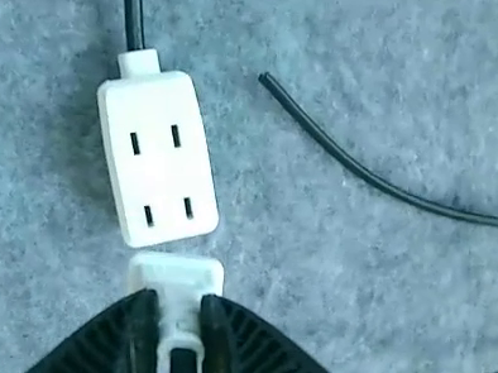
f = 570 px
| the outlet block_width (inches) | 1 |
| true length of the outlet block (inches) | 2 |
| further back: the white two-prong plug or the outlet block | outlet block |
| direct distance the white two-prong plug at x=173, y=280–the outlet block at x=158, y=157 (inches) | 2 |
